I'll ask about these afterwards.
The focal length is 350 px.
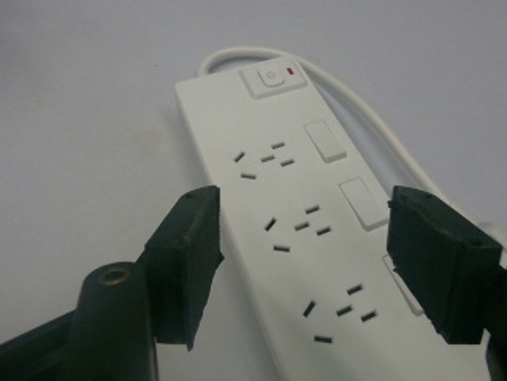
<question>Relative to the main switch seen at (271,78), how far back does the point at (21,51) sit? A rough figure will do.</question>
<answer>around 51 millimetres</answer>
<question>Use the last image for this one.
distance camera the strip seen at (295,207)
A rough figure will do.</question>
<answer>around 177 millimetres</answer>
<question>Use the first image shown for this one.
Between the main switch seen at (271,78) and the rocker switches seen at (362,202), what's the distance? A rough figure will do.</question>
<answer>around 100 millimetres</answer>
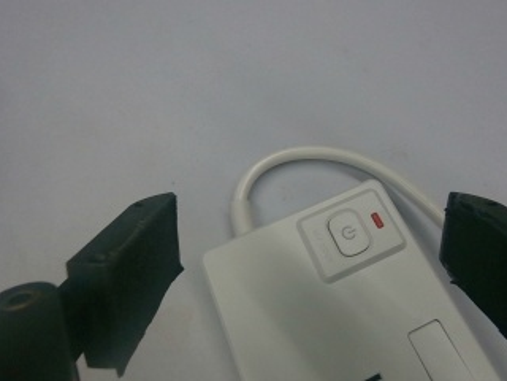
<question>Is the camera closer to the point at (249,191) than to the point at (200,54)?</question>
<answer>yes</answer>
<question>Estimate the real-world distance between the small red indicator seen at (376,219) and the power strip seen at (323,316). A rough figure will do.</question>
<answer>around 44 millimetres</answer>
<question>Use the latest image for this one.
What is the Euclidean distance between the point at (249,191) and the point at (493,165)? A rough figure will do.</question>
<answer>around 128 millimetres</answer>
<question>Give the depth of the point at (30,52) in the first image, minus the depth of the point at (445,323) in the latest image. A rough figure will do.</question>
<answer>147 millimetres</answer>
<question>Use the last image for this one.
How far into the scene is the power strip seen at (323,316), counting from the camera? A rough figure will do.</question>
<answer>around 130 millimetres</answer>
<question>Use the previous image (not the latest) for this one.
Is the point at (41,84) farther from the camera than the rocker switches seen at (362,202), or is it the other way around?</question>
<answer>the point at (41,84)</answer>
